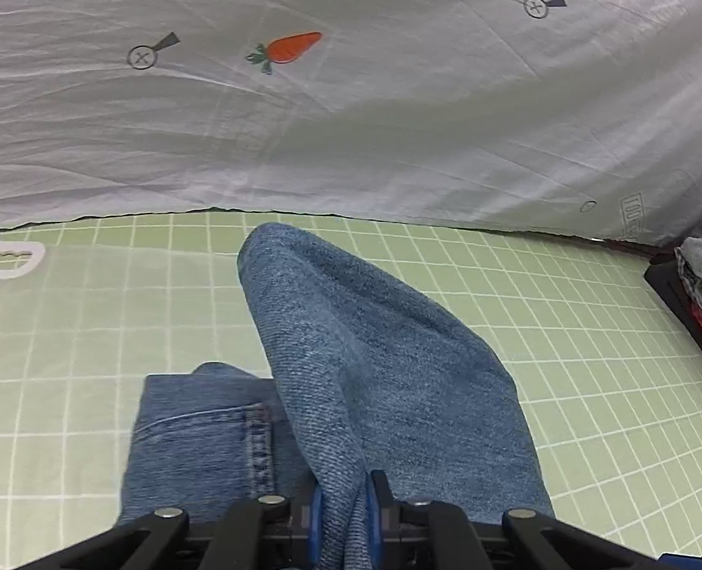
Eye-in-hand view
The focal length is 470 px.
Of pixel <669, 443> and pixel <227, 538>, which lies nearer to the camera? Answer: pixel <227, 538>
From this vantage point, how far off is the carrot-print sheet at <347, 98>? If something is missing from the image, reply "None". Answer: 48 cm
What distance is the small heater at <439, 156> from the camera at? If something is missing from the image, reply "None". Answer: None
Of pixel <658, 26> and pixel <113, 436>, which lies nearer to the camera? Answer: pixel <113, 436>
